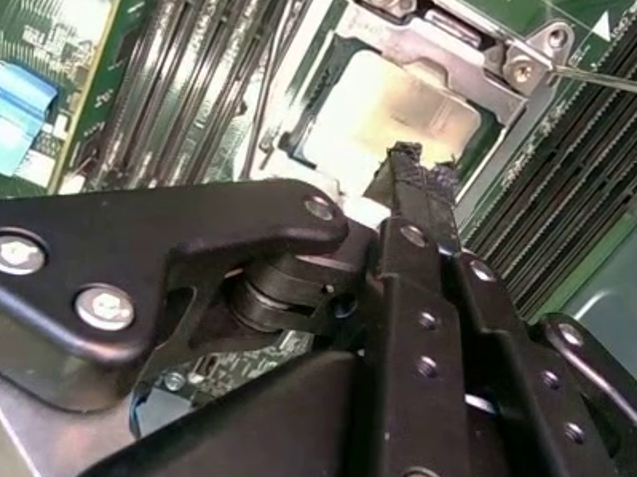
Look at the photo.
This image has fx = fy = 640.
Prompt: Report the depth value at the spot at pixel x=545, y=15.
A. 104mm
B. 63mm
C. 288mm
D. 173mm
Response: D

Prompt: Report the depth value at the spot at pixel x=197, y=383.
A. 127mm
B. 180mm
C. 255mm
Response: C

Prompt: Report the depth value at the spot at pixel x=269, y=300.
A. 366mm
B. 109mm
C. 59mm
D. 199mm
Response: B

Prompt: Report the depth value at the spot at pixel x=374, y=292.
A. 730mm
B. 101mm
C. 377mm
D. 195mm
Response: B

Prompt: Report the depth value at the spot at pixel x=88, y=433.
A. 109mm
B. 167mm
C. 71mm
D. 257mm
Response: C

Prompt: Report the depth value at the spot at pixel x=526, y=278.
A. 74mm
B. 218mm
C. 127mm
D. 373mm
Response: B

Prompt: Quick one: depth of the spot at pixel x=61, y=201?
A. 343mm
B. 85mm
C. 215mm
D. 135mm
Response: B

